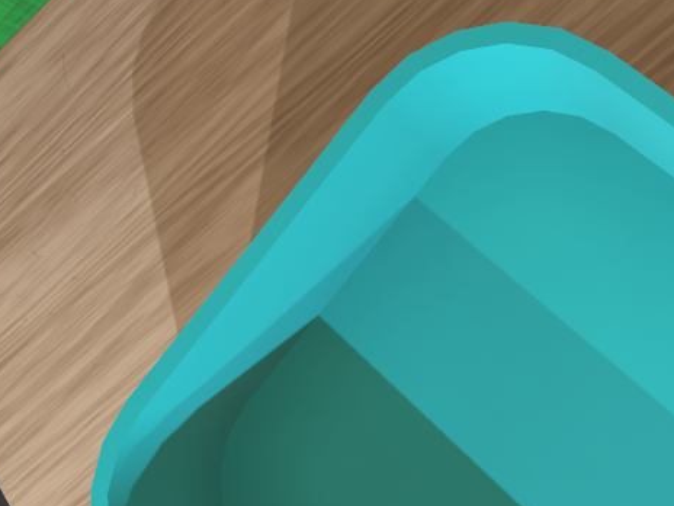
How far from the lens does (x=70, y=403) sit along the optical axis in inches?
14.29

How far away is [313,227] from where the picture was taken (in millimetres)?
270

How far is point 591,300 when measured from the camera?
28.9 cm

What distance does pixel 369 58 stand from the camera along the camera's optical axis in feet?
1.089

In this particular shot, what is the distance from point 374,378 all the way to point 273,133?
4.01 inches

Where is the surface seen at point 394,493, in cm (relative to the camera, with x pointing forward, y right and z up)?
(30.6, 2.0, -8.3)

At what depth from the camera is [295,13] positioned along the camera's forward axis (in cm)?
34.6

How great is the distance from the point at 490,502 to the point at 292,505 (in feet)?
0.236

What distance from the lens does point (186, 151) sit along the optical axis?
0.357 meters

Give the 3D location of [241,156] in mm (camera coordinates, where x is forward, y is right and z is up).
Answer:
(347, -37, 37)

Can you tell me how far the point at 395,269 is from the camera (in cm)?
31.6

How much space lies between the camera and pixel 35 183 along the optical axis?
382 millimetres
